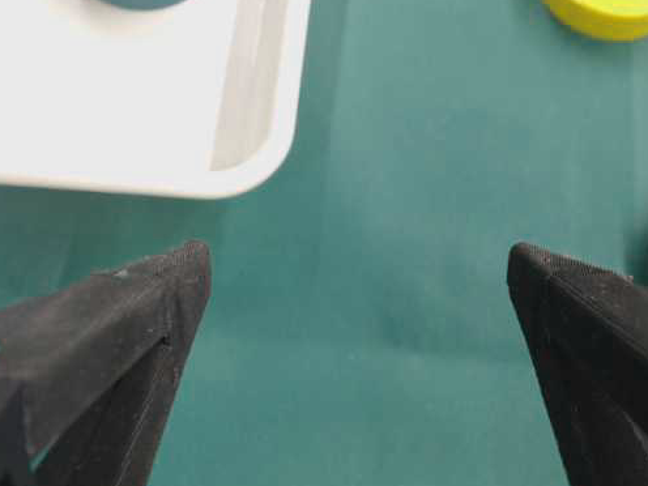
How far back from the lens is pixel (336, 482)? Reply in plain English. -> Maybe 32.2 centimetres.
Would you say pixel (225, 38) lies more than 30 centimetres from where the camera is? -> yep
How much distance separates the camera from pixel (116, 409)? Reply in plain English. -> Around 13.5 centimetres.
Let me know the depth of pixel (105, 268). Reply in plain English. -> I'd say 35.5 centimetres.
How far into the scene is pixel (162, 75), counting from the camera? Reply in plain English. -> Pixel (162, 75) sits about 38.7 centimetres away.
